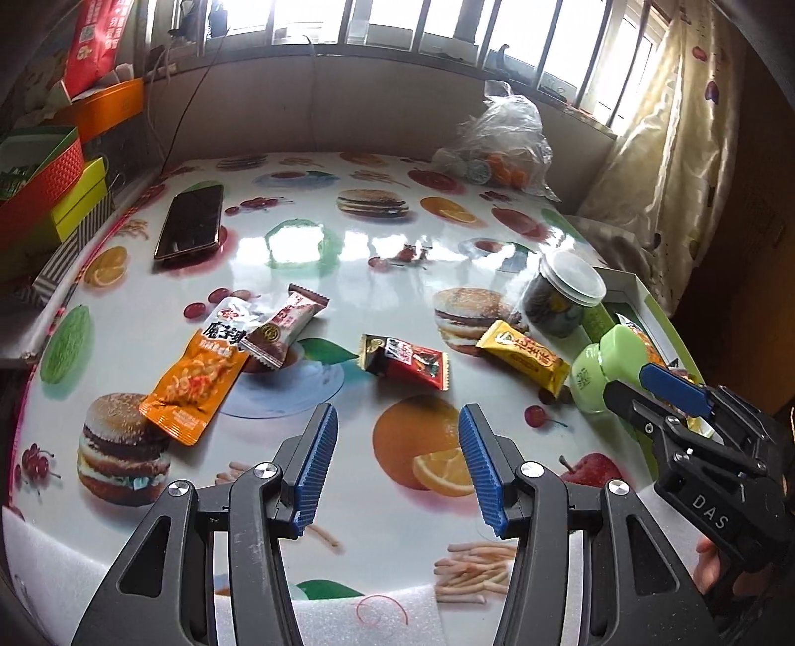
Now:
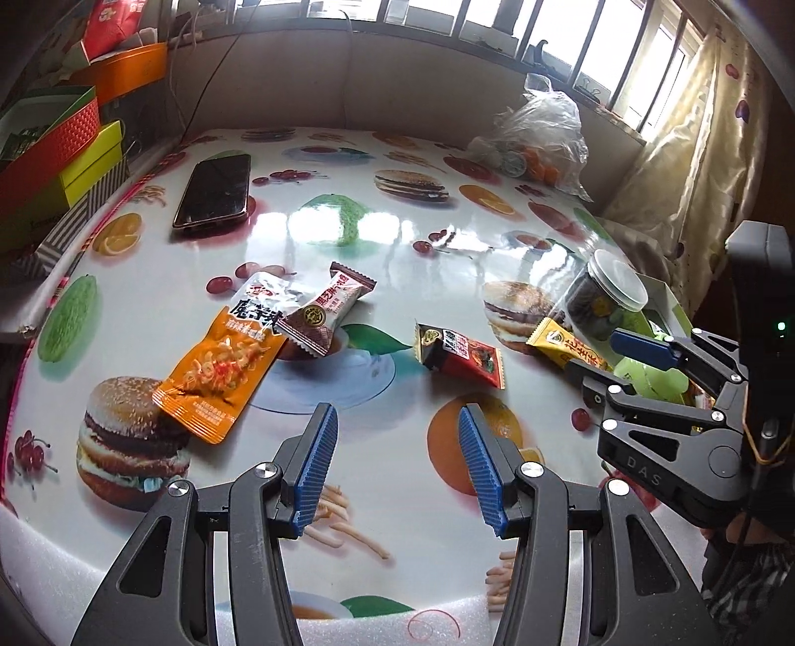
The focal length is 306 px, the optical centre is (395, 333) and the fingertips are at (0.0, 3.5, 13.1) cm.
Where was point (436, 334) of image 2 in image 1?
[379, 343]
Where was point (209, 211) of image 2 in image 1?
[186, 242]
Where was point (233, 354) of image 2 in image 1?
[205, 369]
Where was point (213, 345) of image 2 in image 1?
[189, 363]
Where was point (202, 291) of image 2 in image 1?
[180, 316]
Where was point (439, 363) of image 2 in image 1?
[383, 369]
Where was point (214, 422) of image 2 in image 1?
[190, 427]
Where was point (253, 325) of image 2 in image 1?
[221, 344]
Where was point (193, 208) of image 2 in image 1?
[172, 240]
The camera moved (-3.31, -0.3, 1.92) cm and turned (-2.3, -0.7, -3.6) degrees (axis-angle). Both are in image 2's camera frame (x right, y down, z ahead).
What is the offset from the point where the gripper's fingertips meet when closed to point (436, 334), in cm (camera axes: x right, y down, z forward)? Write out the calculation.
Same point in image 1: (379, 343)
Lens distortion: small
Corrected for the turn = (379, 343) rotated by (2.3, 0.7, 3.6) degrees = (383, 330)
Disparity in x = 383 − 436 = -53 px
Pixels from centre = 383 − 395 = -12 px
Depth = (focal length × move right − pixels from centre × move ahead) ÷ disparity = (306 × (-3.31) − (-12) × 1.92) ÷ (-53) = (-1012.86 − (-23.04)) ÷ (-53) = -989.82 ÷ (-53) = 18.7 cm
Right of the camera = (x − centre x) × depth ÷ focal length = (436 − 395) × 18.7 ÷ 306 = 2.5 cm
Down from the camera = (y − centre y) × depth ÷ focal length = (334 − 333) × 18.7 ÷ 306 = 0.1 cm
Offset = (right, down, depth) − fingertips = (2.5, 0.1, 18.7) − (0.0, 3.5, 13.1) = (2.5, -3.4, 5.6) cm
Between the fingers? no
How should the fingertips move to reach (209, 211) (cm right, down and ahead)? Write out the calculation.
Same point in image 1: (186, 242)
Lens distortion: too large to triangulate
Depth by eye ≈ 23.2 cm
Right of the camera ≈ -17.4 cm
Down from the camera ≈ -11.5 cm
Offset = (right, down, depth) − fingertips = (-17.4, -11.5, 23.2) − (0.0, 3.5, 13.1) = (-17.4, -15.0, 10.1) cm
Between the fingers? no
